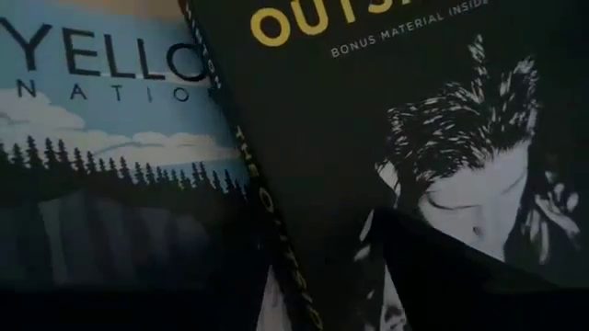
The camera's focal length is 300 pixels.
The camera sees the point at (71,257) at a depth of 76 mm.
Measured from the camera, the point at (539,114) is 120 mm away.
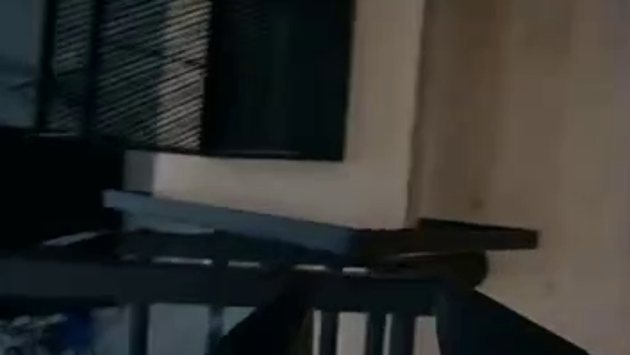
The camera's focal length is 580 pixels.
The camera sees the point at (241,198) at a depth of 321 mm.
Measured from the camera, the point at (325,29) is 281 mm away.
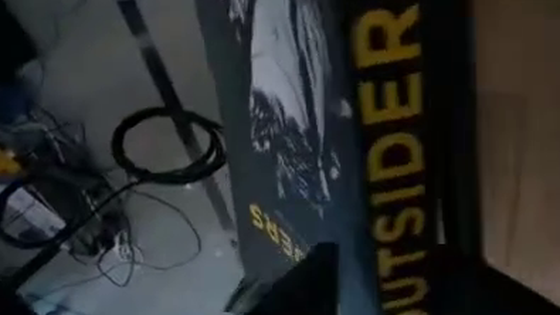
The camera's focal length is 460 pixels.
The camera sees the point at (418,254) at a depth of 93 mm.
Measured from the camera, the point at (172,118) is 1476 mm away.
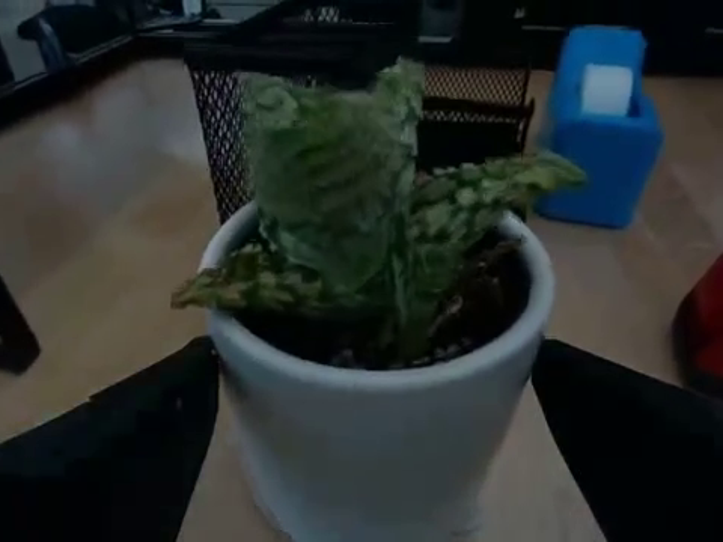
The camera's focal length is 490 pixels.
The camera sees the point at (128,204) at a depth of 269 mm.
Measured from the camera, the point at (654,328) is 199 mm away.
